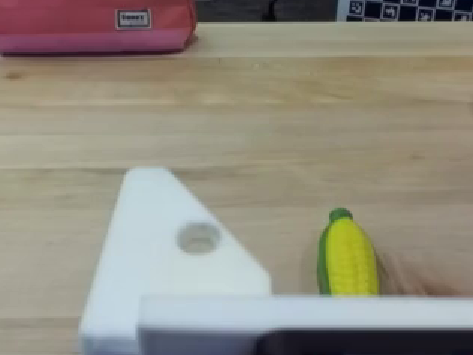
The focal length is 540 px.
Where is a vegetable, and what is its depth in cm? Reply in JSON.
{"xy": [348, 253], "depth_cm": 32.7}
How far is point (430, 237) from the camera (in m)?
0.38
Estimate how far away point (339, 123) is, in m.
0.50
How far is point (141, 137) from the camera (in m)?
0.48
